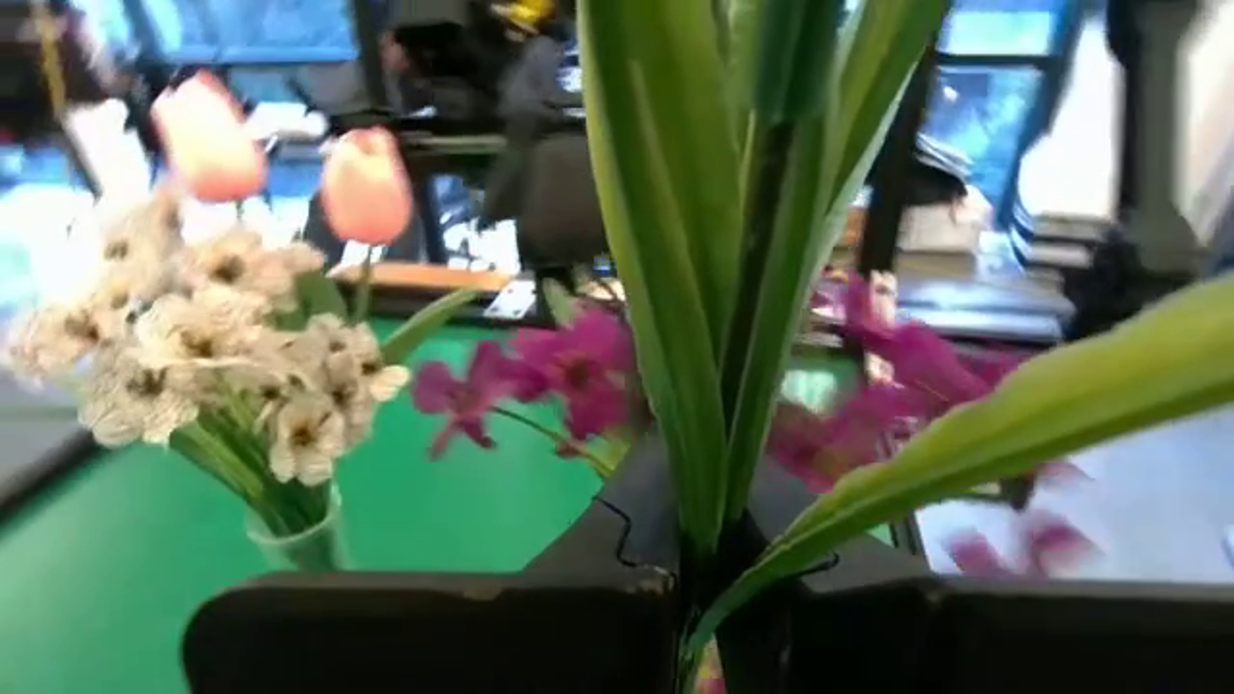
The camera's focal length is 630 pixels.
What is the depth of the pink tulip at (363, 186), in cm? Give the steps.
Actual size ≈ 3.4 cm
Endpoints: (322, 186), (407, 186)
Size in pixels = 407 − 322 = 85 px
Distance = focal length × actual size / size in pixels = 630 × 3.4 / 85 = 25.2 cm
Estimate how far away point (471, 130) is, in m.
0.381
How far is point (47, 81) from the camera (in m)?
2.021
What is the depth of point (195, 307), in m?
0.236
